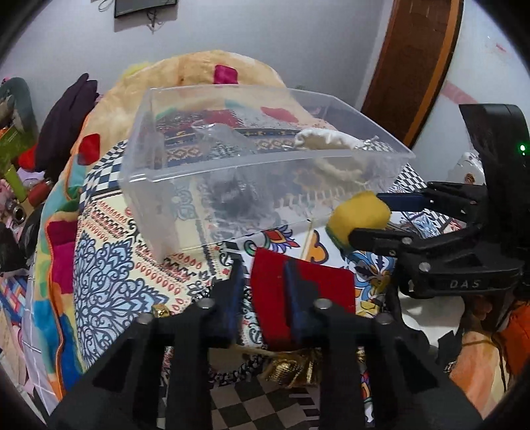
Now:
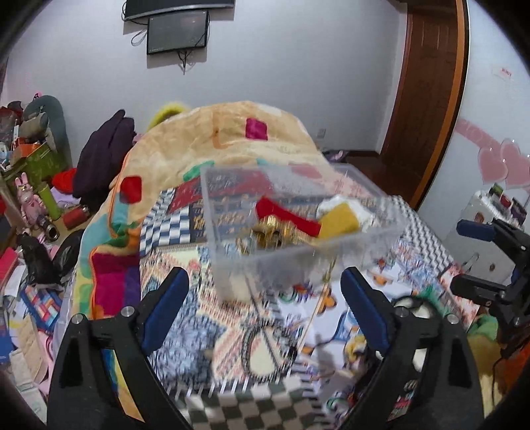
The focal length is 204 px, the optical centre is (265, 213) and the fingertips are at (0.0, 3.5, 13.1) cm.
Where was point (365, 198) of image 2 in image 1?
[353, 131]
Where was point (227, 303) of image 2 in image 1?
[170, 259]
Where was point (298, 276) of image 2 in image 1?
[271, 219]
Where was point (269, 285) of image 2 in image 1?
[231, 232]
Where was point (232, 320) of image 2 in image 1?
[177, 284]
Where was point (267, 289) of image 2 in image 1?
[227, 237]
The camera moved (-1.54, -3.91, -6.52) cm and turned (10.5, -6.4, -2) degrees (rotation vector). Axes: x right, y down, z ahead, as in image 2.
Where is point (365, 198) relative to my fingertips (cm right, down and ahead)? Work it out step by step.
Same point in image 1: (353, 131)
Lens distortion: too large to triangulate
Depth ≈ 31.0 cm
Right of the camera ≈ 16.7 cm
Down from the camera ≈ -2.5 cm
Offset = (right, down, depth) - fingertips = (16.7, -2.5, 31.0) - (0.0, 3.5, 13.1) = (16.7, -6.0, 17.9) cm
Between the fingers? no
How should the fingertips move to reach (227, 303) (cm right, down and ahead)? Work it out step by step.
Same point in image 1: (170, 259)
Lens distortion: too large to triangulate
Depth ≈ 19.6 cm
Right of the camera ≈ -4.0 cm
Down from the camera ≈ 9.5 cm
Offset = (right, down, depth) - fingertips = (-4.0, 9.5, 19.6) - (0.0, 3.5, 13.1) = (-4.0, 6.0, 6.5) cm
Between the fingers? no
